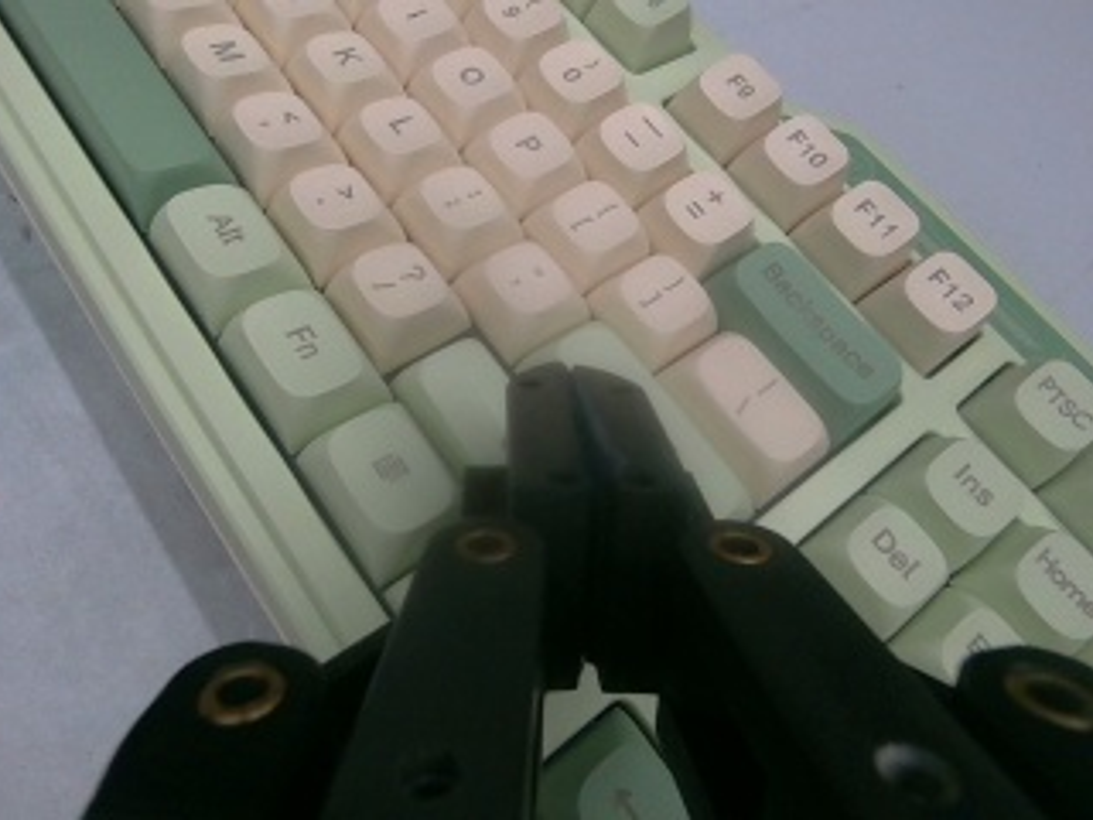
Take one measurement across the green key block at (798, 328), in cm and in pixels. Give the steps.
True size: about 3.4 cm
Opposite edges: (736, 264), (879, 411)
Apparent size = sqrt((879 - 736)^2 + (411 - 264)^2) = 205 px
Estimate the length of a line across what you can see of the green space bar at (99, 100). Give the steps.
True size: about 1.7 cm
Opposite edges: (70, 120), (152, 65)
Apparent size = sqrt((152 - 70)^2 + (120 - 65)^2) = 99 px
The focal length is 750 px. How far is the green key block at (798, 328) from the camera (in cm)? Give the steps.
Distance from the camera = focal length * true size / apparent size = 750 * 3.4 / 205 = 12.4 cm
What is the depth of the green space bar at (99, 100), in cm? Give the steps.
Distance from the camera = focal length * true size / apparent size = 750 * 1.7 / 99 = 12.9 cm
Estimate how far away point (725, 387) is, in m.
0.120
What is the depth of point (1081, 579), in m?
0.114
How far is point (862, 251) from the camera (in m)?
0.135
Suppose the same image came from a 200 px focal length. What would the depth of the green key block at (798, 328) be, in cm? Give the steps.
Distance from the camera = focal length * true size / apparent size = 200 * 3.4 / 205 = 3.3 cm
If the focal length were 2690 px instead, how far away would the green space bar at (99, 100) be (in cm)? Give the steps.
Distance from the camera = focal length * true size / apparent size = 2690 * 1.7 / 99 = 46.2 cm
